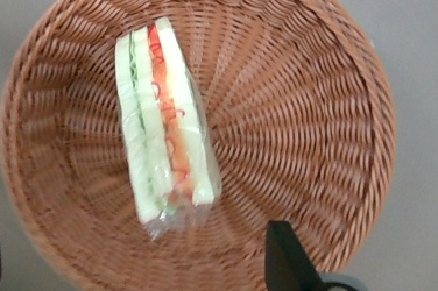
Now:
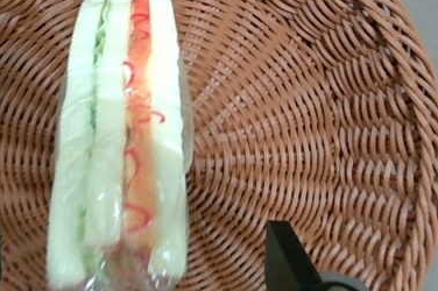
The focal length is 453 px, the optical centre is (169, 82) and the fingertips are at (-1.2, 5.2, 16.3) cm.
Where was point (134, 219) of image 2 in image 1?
[178, 176]
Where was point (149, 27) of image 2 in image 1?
[162, 53]
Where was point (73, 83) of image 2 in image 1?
[124, 103]
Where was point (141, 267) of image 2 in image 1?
[187, 201]
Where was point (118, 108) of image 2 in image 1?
[155, 114]
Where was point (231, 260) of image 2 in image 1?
[262, 190]
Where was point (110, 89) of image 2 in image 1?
[147, 102]
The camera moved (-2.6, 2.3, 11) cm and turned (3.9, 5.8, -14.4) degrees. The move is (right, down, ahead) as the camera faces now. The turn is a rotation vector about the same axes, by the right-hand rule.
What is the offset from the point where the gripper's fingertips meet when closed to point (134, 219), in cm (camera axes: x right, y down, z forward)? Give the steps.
Match in image 1: (178, 176)
Lens distortion: small
Without the rotation = (178, 176) rotated by (-3.9, -5.8, 14.4) degrees = (104, 202)
Parallax in x = 104 - 134 = -30 px
Pixels from centre = 104 - 169 = -65 px
Depth = (focal length · move right - pixels from centre · move ahead) / parallax = (453 · (-2.6) - (-65) · 11) / (-30) = (-1177.8 - (-715)) / (-30) = -462.8 / (-30) = 15.4 cm
Right of the camera = (x - centre x) · depth / focal length = (134 - 169) · 15.4 / 453 = -1.2 cm
Down from the camera = (y - centre y) · depth / focal length = (219 - 82) · 15.4 / 453 = 4.7 cm
Offset = (right, down, depth) - fingertips = (-1.2, 4.7, 15.4) - (-1.2, 5.2, 16.3) = (0.0, -0.5, -0.9) cm
Between the fingers? yes
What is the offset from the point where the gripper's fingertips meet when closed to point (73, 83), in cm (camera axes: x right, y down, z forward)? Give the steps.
Match in image 1: (124, 103)
Lens distortion: small
Without the rotation = (124, 103) rotated by (-3.9, -5.8, 14.4) degrees = (69, 116)
Parallax in y = 116 - 83 = 33 px
Pixels from centre = 116 - 82 = 34 px
Depth = (focal length · move down - pixels from centre · move ahead) / parallax = (453 · 2.3 - 34 · 11) / 33 = (1041.9 - 374) / 33 = 667.9 / 33 = 20.2 cm
Right of the camera = (x - centre x) · depth / focal length = (73 - 169) · 20.2 / 453 = -4.3 cm
Down from the camera = (y - centre y) · depth / focal length = (83 - 82) · 20.2 / 453 = 0.0 cm
Offset = (right, down, depth) - fingertips = (-4.3, 0.0, 20.2) - (-1.2, 5.2, 16.3) = (-3.1, -5.2, 3.9) cm
Between the fingers? no
